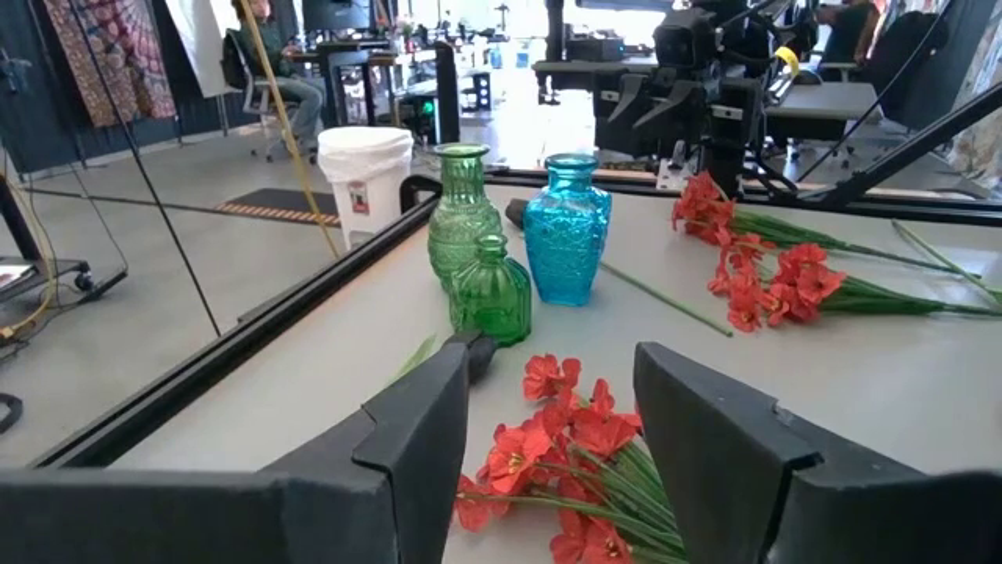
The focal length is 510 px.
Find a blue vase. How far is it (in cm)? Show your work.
Pixel: (569, 210)
Edge pixels: (554, 303), (576, 154)
Span in pixels = √((576 - 554)² + (303 - 154)²) = 151 px
Actual span ≈ 13.3 cm
Depth = focal length × actual span / span in pixels = 510 × 13.3 / 151 = 44.9 cm
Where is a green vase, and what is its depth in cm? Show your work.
Pixel: (492, 287)
Edge pixels: (453, 290), (529, 290)
Span in pixels = 529 - 453 = 76 px
Actual span ≈ 6.1 cm
Depth = focal length × actual span / span in pixels = 510 × 6.1 / 76 = 40.9 cm
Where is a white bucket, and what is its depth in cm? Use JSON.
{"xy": [364, 154], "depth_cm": 205.5}
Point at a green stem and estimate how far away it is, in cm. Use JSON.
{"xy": [617, 273], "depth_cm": 51.6}
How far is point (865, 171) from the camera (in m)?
0.690
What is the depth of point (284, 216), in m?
3.235
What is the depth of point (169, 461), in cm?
30.2
